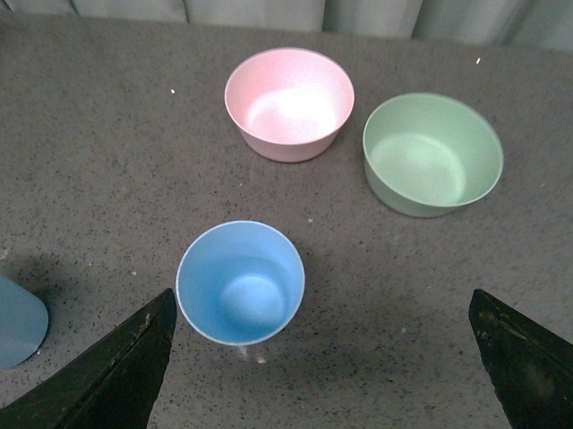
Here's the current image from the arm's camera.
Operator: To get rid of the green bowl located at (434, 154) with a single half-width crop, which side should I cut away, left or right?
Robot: Right.
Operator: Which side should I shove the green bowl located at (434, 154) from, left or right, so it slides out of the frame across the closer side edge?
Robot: Left.
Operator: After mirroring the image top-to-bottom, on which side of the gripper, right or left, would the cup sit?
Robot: Left.
